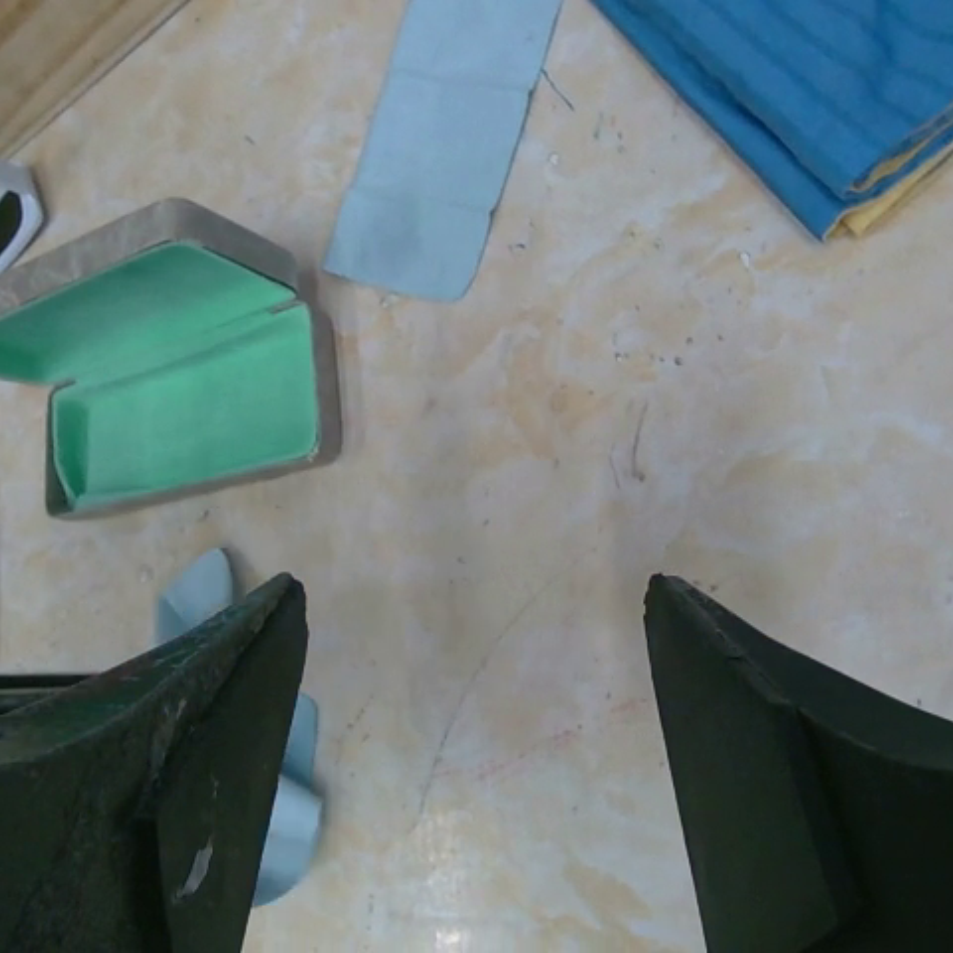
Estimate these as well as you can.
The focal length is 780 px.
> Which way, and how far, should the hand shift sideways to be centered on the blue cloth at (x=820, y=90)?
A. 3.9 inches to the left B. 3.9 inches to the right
B.
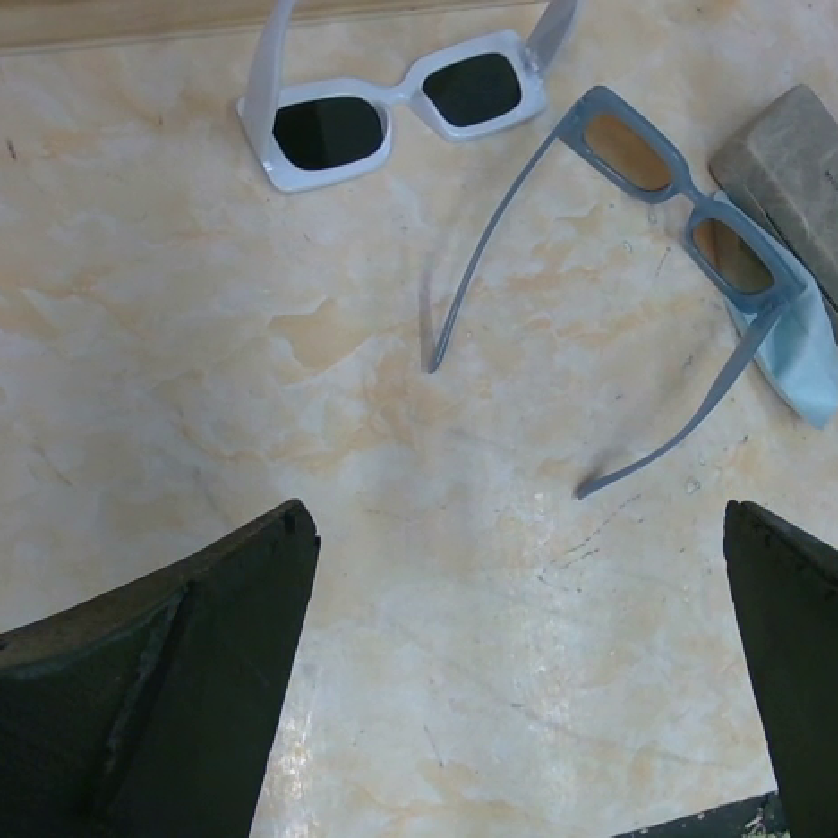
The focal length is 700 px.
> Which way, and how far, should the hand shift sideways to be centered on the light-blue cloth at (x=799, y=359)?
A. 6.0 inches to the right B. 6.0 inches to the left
A.
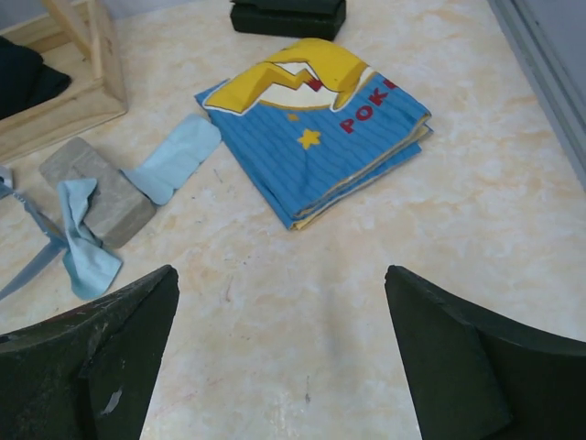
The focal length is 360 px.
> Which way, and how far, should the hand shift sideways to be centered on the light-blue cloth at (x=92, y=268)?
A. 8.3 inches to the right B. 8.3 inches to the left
B.
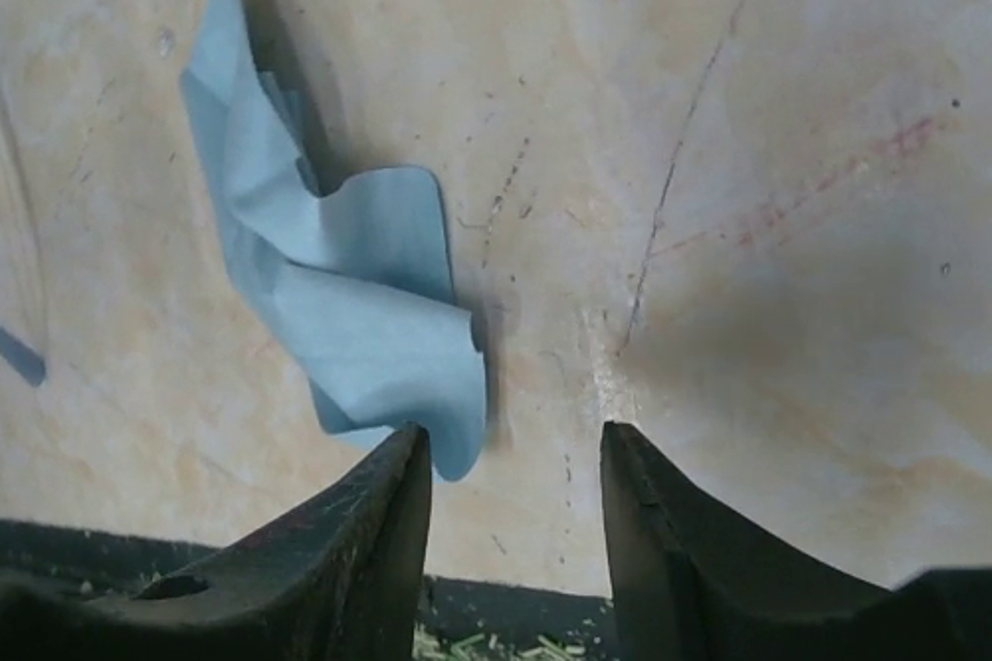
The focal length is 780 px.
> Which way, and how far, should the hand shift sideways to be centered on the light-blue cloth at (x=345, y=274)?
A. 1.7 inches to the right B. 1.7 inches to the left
B.
